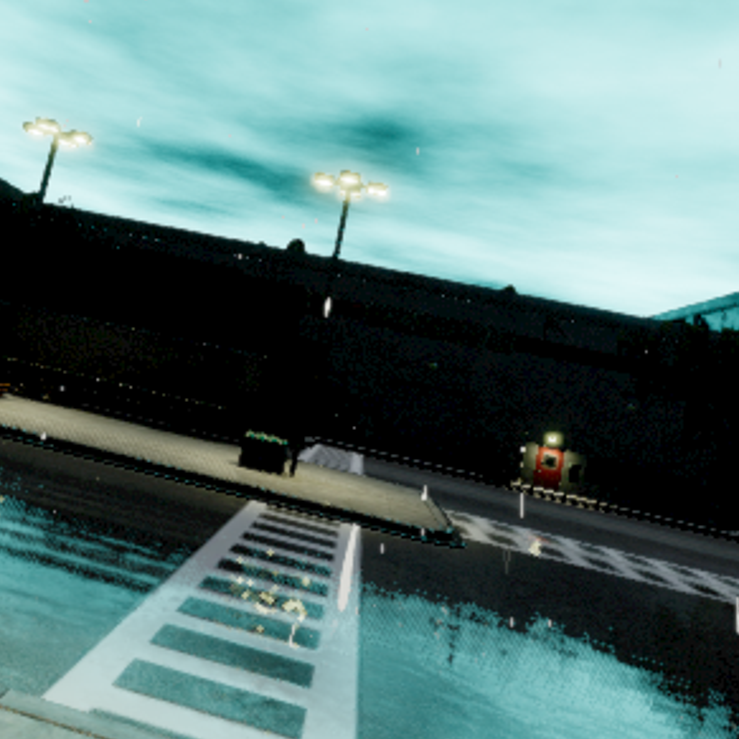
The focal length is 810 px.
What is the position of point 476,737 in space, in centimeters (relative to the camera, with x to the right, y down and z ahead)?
(100, 378, 962)

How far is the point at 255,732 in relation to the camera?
8.13m

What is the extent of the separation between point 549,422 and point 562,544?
22.8 meters

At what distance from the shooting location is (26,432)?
22.1 metres

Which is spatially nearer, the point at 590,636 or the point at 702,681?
the point at 702,681

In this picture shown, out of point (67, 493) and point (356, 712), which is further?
point (67, 493)

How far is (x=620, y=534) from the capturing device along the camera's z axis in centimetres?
3678

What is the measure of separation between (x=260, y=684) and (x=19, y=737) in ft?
11.5

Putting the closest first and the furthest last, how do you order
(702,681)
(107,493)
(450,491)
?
(702,681) → (107,493) → (450,491)

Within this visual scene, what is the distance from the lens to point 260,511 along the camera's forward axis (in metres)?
20.3

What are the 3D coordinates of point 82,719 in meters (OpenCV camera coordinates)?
(-2.33, 2.73, 6.69)

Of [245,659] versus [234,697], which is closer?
[234,697]

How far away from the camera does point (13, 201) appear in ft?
154

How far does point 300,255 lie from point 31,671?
144ft

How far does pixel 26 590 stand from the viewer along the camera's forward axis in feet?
33.4

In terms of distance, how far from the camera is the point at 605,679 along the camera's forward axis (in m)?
13.4

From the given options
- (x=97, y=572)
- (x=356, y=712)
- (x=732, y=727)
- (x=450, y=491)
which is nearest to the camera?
(x=356, y=712)

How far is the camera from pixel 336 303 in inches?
1999

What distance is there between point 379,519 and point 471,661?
9.87m

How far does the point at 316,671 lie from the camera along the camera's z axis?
33.6 ft

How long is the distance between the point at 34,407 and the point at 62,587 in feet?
66.3

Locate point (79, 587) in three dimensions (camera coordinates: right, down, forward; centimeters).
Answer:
(-390, 283, 1086)

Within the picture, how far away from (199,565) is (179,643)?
3.89 m
